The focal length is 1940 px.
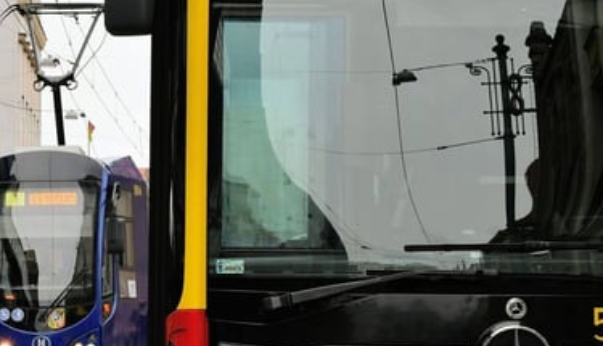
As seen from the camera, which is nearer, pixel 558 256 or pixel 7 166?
pixel 558 256

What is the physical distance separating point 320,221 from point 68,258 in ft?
47.9

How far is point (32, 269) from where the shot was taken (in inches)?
859

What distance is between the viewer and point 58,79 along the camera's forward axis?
104 feet

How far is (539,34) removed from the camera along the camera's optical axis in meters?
7.62

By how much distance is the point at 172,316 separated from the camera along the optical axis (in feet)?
25.3

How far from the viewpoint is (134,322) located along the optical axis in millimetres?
22528

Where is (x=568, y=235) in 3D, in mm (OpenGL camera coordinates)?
(1027, -241, -7480)

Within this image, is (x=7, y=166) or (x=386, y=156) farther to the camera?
(x=7, y=166)

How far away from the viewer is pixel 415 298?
7397 mm

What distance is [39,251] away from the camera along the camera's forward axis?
21.8 metres

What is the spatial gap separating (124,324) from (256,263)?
1479 centimetres

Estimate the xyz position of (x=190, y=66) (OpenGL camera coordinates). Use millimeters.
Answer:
(-439, 420, -7668)

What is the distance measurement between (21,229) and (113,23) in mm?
14993

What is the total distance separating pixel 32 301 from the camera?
21.7m

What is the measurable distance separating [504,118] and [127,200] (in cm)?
1529

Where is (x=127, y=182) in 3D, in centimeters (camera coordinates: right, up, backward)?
(-202, -11, -2261)

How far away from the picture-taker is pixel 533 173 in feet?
24.6

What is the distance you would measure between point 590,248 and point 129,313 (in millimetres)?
15201

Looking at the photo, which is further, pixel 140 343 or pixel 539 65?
pixel 140 343

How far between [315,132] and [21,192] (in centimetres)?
1478
